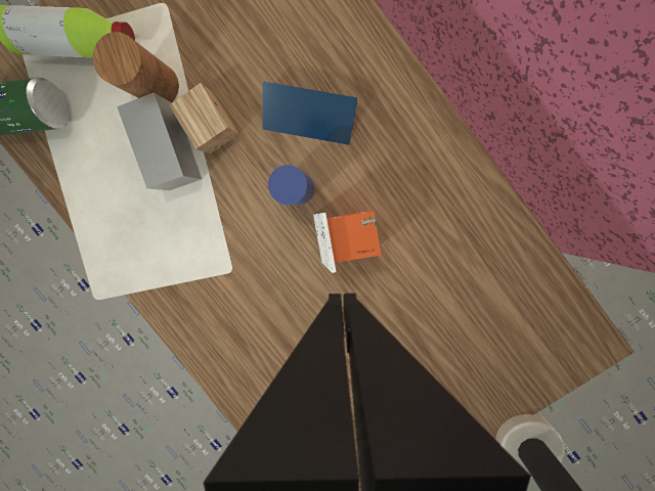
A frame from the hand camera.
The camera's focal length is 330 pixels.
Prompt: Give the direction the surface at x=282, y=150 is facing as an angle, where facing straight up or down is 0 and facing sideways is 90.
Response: approx. 0 deg

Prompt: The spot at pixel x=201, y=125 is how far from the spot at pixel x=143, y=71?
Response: approx. 8.5 cm

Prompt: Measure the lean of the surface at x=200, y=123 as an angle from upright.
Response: approx. 90 deg

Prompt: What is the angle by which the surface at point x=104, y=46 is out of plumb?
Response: approx. 90 deg

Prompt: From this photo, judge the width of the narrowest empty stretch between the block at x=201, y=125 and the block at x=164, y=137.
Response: approx. 0.8 cm

